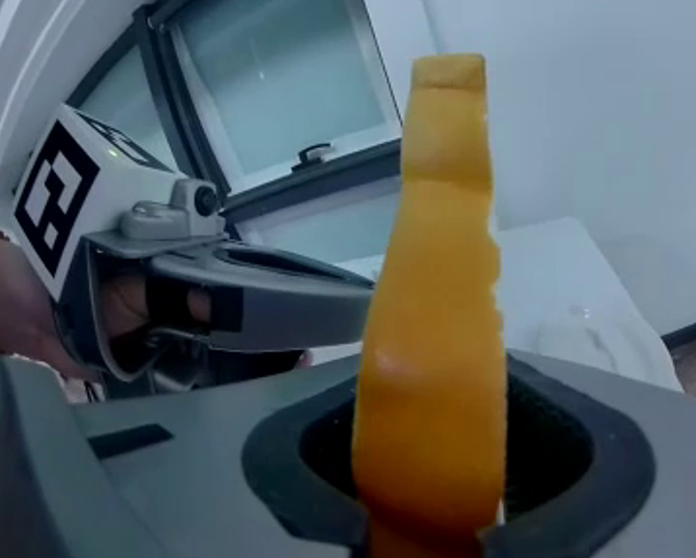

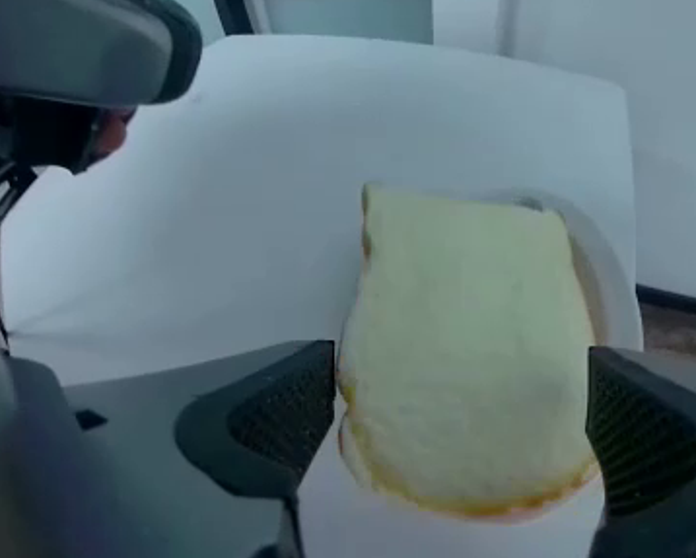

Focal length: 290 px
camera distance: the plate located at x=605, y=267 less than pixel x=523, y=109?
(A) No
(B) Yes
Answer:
B
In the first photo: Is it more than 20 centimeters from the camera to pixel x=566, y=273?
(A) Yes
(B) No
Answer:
A
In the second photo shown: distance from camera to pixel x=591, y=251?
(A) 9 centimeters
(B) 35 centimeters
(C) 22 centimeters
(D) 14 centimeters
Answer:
D
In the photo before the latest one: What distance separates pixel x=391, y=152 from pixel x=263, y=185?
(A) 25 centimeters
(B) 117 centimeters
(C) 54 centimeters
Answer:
C
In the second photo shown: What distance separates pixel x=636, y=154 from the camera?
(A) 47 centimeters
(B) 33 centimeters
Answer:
B
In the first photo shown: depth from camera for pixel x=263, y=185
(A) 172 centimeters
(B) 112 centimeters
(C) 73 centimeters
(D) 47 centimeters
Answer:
B
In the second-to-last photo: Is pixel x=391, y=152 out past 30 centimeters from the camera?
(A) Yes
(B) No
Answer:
A
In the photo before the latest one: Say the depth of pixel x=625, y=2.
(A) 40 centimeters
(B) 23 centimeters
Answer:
B
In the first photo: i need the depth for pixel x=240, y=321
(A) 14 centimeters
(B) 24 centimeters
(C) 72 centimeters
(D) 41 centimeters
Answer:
A
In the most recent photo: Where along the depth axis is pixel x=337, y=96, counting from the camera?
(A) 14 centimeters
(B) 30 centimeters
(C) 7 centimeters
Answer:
B
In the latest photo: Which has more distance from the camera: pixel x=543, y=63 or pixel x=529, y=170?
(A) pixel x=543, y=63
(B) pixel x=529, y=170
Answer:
A
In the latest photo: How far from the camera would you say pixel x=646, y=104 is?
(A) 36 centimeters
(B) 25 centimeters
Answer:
B
